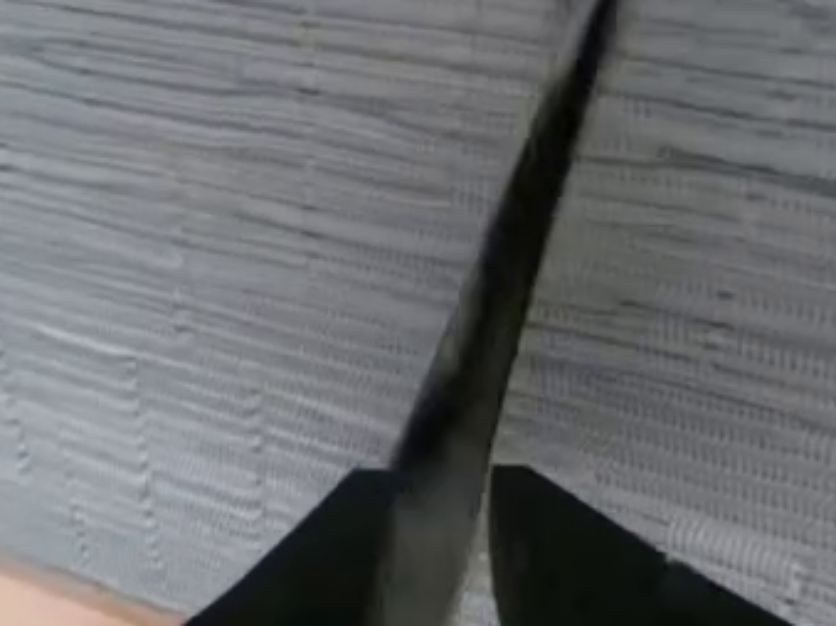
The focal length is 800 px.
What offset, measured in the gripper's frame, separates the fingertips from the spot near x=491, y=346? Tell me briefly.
Roughly 0.6 cm right, 1.9 cm up and 0.5 cm forward.
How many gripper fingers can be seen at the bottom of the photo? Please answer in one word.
Two
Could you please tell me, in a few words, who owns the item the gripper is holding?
Sorry, the photo can't show that.
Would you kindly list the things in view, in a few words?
Dark gripper fingers, a long shiny dark object, a grey textured surface.
